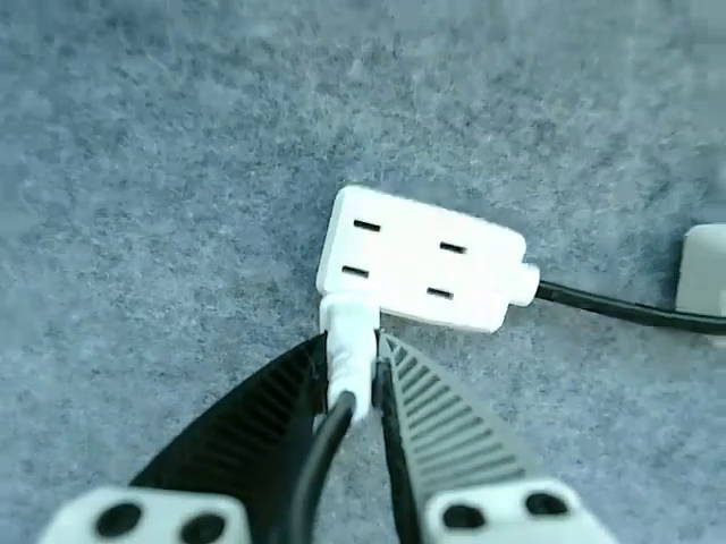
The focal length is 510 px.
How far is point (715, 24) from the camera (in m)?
0.130
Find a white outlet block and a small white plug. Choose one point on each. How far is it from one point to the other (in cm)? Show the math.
White outlet block: pixel (425, 263), depth ≈ 13.8 cm
Small white plug: pixel (349, 340), depth ≈ 12.4 cm
Gap in the image plane ≈ 2.8 cm
Depth gap = 13.8 - 12.4 = 1.4 cm
Total distance = √(gap in the image plane² + depth gap²) = √(2.8² + 1.4²) = 3.1 cm
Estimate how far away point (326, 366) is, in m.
0.122
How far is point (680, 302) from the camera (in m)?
0.152
